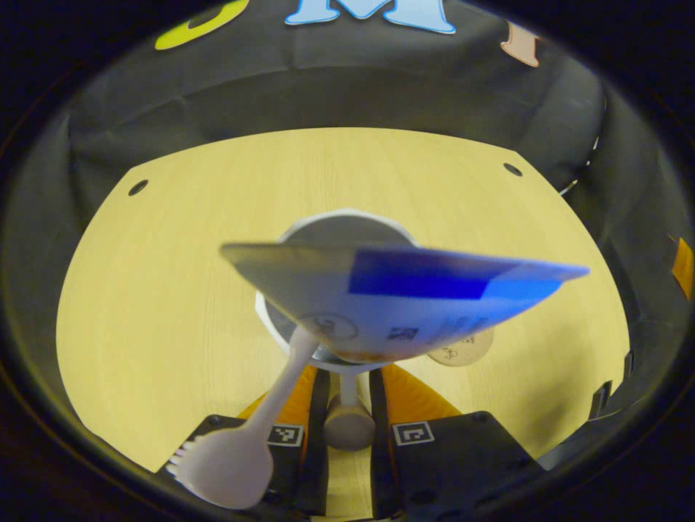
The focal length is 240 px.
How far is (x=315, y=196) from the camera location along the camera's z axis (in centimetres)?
33.1

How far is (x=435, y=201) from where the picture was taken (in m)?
0.348

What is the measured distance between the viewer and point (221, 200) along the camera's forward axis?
1.036 ft

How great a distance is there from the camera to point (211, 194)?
0.324 metres

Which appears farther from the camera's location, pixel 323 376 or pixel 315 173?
pixel 315 173

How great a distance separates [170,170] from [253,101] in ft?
0.922

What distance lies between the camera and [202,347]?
19.9 cm

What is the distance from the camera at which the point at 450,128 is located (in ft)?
1.688

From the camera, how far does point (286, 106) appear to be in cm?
44.5

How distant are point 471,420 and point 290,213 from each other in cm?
31.4

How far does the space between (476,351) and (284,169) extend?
422 millimetres

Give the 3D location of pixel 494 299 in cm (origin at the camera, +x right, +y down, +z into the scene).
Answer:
(3.0, 0.8, 3.9)

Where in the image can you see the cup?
(343, 232)

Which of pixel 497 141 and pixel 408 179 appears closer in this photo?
pixel 408 179

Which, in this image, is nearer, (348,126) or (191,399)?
(191,399)

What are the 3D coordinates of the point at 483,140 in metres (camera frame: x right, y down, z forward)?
(0.417, -0.428, 0.531)

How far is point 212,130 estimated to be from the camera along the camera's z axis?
0.456 m

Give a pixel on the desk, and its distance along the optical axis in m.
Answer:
(175, 254), 0.258 m

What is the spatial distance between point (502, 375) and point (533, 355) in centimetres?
6.6
